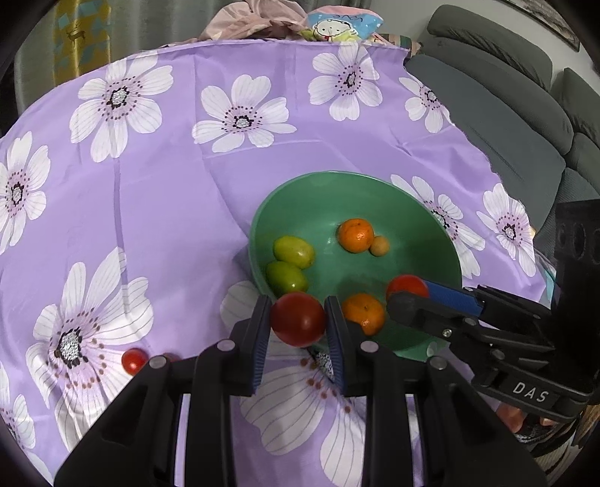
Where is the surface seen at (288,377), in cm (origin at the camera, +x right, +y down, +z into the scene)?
(-1.0, 10.9, 16.6)

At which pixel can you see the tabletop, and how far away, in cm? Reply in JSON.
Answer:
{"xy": [168, 209], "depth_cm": 28.1}

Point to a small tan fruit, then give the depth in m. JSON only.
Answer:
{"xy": [379, 246], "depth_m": 0.273}

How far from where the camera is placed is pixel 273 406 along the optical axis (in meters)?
0.161

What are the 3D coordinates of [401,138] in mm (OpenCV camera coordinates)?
(287, -305, 559)

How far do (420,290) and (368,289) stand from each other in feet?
0.432

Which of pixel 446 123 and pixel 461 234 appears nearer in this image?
pixel 461 234

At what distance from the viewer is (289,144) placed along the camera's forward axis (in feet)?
1.397

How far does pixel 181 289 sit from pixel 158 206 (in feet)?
0.524

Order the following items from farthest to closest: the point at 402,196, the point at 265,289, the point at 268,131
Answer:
the point at 268,131 → the point at 402,196 → the point at 265,289

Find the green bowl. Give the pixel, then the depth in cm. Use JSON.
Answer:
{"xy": [360, 187], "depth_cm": 26.6}

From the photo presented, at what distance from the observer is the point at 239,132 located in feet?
1.441

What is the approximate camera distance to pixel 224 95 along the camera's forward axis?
426 mm

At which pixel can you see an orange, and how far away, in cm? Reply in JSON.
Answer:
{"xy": [356, 235], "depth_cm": 26.0}

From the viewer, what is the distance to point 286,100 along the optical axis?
0.503 meters

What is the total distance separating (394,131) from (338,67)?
0.785ft

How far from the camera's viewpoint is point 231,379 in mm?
65

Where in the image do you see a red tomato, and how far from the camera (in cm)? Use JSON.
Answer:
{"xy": [298, 318], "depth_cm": 10.5}

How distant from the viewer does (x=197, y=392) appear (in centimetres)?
5.3

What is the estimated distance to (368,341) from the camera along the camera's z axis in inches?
3.13

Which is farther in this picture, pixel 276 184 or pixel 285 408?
pixel 276 184
